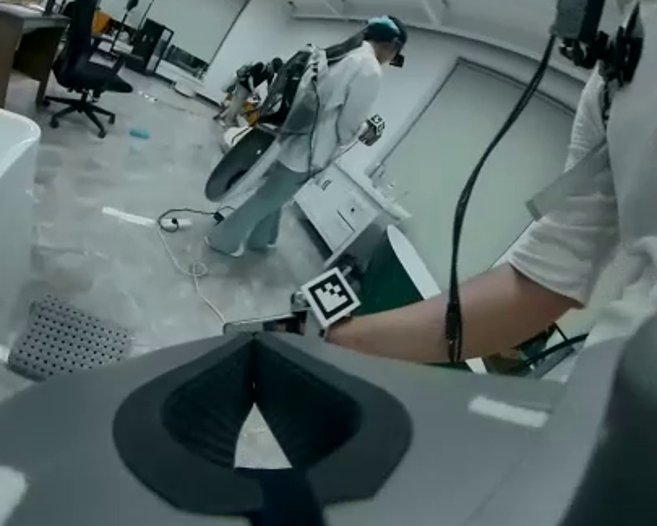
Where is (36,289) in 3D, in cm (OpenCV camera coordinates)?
(-99.5, 16.2, 48.4)

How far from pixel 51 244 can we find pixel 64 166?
659 millimetres

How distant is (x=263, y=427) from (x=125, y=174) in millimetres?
1692

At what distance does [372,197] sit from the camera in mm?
2070

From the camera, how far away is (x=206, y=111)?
3659 millimetres

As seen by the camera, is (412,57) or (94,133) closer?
(94,133)

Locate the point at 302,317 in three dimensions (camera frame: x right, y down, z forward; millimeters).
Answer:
(-34, 76, 344)

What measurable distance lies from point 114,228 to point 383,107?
304.5 cm

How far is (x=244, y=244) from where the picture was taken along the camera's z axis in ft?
5.146

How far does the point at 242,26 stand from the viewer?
133.91 inches

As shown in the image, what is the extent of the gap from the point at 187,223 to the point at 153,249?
36.6cm

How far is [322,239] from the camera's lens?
2739 millimetres

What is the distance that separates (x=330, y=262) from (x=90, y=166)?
2.055m

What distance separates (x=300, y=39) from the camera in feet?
11.580

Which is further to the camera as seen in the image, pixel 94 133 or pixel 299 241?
pixel 299 241

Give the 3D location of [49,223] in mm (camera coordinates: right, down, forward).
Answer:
(-1204, -116, 620)

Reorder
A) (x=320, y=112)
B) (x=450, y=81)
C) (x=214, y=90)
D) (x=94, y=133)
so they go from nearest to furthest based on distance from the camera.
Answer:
(x=320, y=112) < (x=94, y=133) < (x=450, y=81) < (x=214, y=90)

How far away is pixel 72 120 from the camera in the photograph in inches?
39.42

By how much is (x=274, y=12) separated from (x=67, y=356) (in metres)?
6.326

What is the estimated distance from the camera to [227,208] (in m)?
1.840

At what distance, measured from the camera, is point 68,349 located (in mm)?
486

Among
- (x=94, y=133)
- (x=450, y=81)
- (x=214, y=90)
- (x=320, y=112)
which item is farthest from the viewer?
(x=214, y=90)

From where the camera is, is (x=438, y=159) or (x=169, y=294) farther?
(x=438, y=159)
